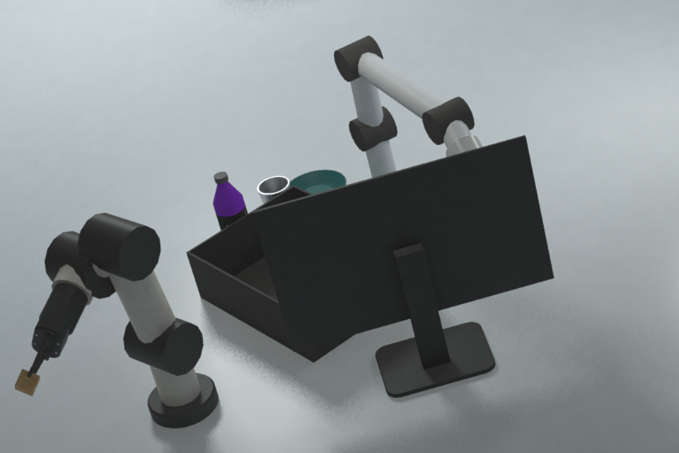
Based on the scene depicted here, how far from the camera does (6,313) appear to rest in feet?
14.37

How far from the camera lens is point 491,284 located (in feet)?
12.50

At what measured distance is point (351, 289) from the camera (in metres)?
3.76

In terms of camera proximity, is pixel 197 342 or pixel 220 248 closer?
pixel 197 342

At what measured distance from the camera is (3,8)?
227.00 inches

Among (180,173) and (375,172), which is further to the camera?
(180,173)

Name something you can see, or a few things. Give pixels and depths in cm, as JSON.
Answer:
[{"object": "monitor", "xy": [409, 259], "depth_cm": 371.8}]

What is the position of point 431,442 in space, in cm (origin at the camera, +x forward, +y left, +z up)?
(367.9, -17.2, -40.3)

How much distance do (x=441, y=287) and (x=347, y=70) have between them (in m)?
0.62

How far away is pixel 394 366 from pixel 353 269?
25.5 centimetres

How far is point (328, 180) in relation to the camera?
4.53m

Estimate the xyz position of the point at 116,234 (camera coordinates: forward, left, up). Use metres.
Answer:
(3.654, 0.413, -0.015)

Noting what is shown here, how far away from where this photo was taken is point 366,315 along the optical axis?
379.9cm

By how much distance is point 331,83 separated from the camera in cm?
493.6

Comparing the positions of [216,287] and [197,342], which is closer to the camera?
[197,342]

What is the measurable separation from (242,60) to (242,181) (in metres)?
0.61

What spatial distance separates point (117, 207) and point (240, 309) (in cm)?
66.4

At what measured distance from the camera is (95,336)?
13.861 feet
